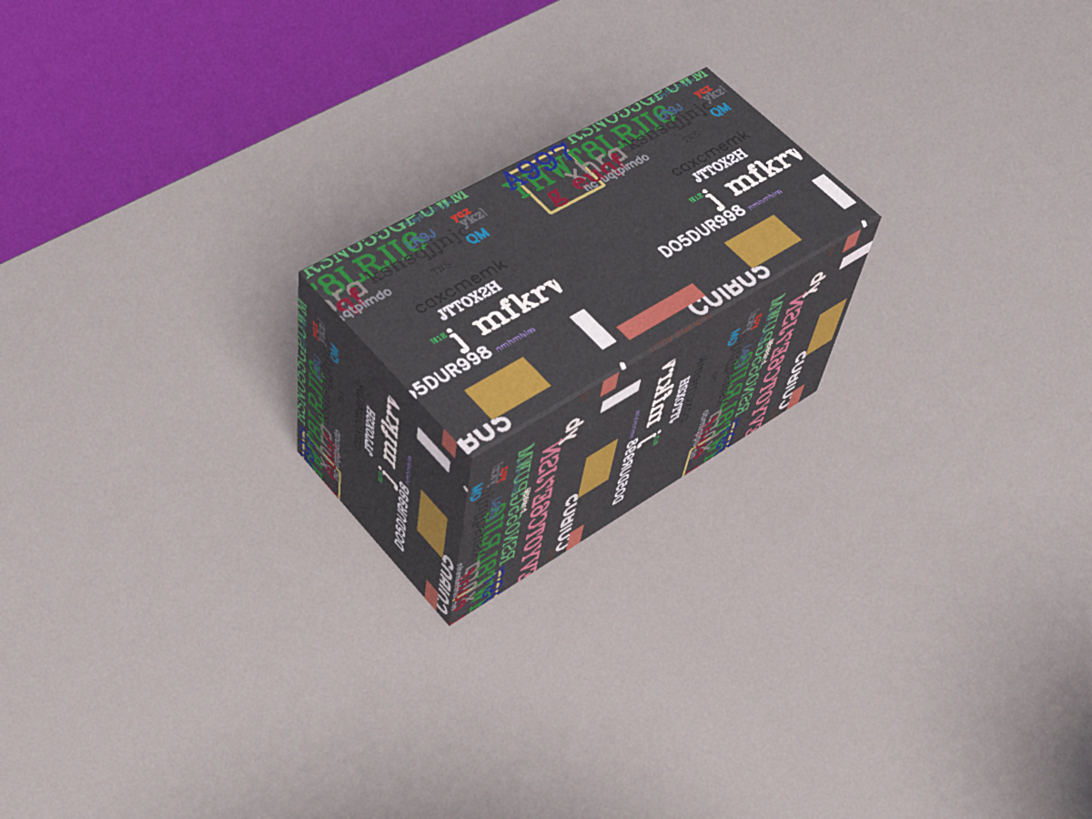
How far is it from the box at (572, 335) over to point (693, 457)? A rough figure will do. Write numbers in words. eight centimetres
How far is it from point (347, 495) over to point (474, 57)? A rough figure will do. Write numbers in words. eighteen centimetres
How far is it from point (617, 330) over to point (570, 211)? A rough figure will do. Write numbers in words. four centimetres
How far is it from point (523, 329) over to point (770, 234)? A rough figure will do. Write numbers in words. seven centimetres
